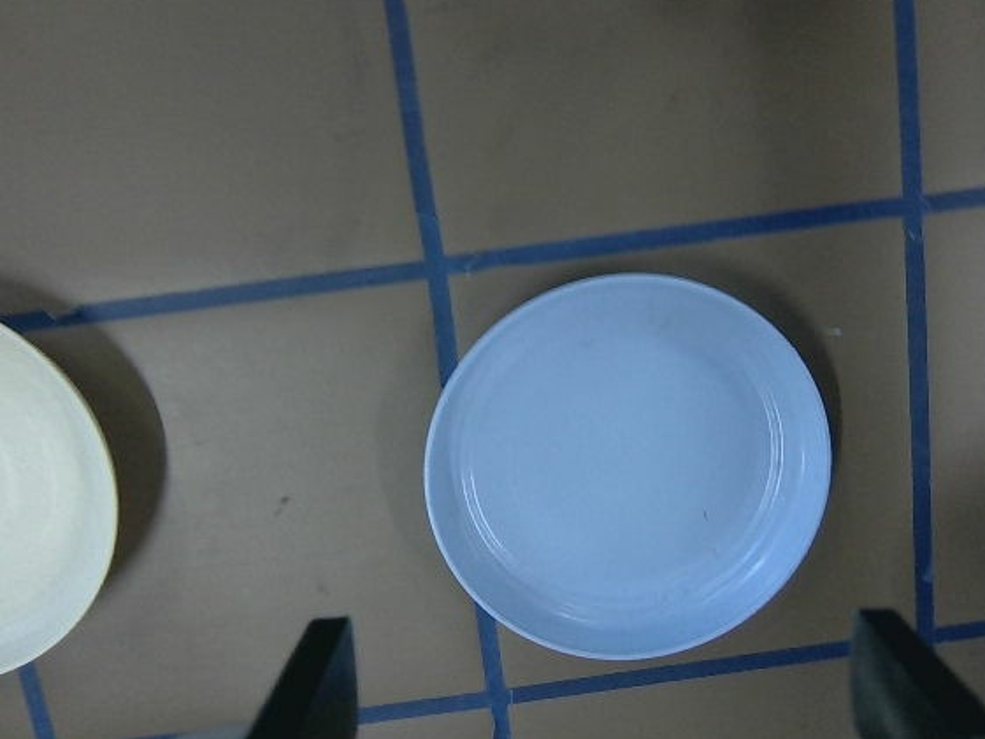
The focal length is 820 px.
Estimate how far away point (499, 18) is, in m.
0.383
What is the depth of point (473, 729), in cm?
45.2
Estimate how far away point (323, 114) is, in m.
0.389
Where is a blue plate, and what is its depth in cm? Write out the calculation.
Pixel: (629, 452)
Edges: (425, 466), (829, 466)
Size in pixels = 829 - 425 = 404 px
True size ≈ 20.3 cm
Distance = focal length · true size / size in pixels = 820 · 20.3 / 404 = 41.2 cm
